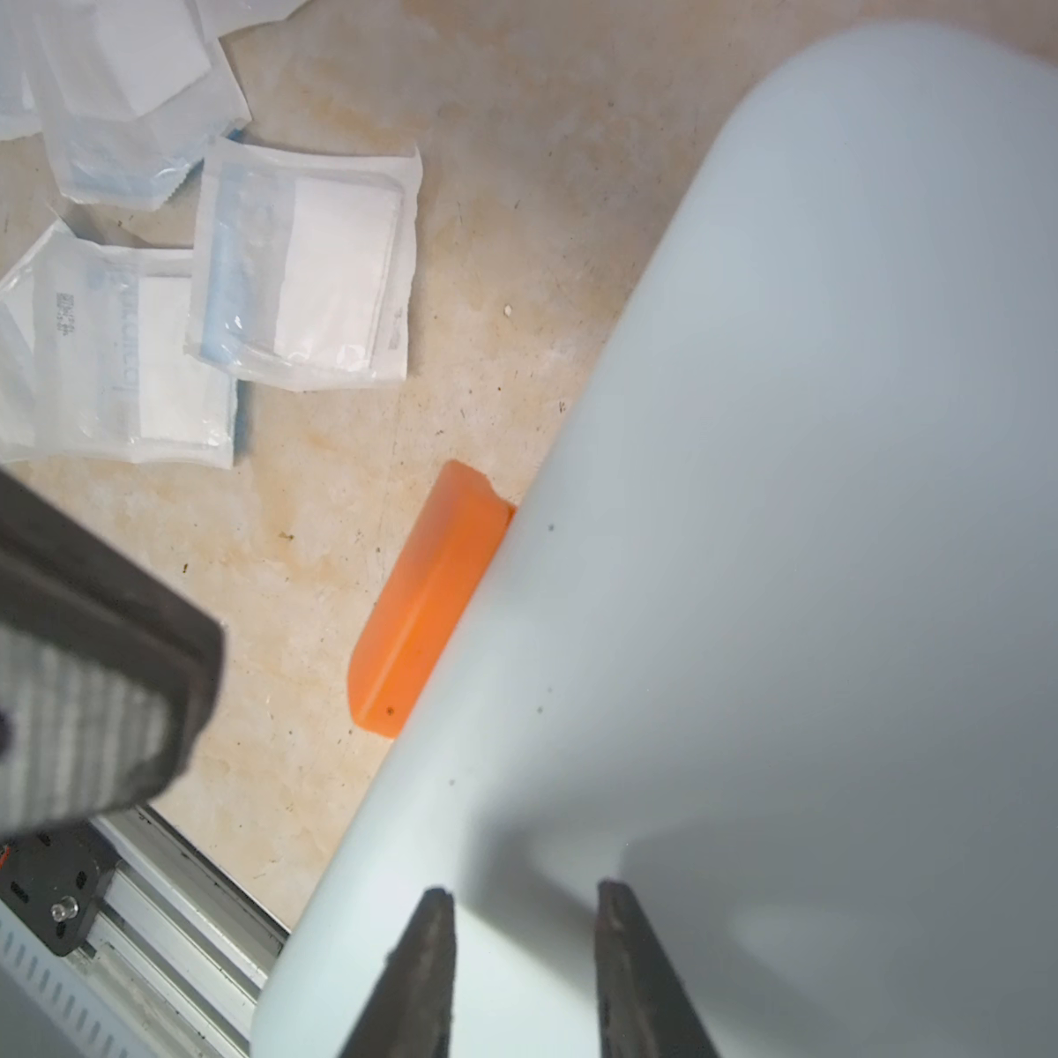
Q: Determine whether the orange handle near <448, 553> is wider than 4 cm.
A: Nope.
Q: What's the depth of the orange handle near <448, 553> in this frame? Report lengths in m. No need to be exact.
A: 0.10
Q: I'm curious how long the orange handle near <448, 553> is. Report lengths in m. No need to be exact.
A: 0.05
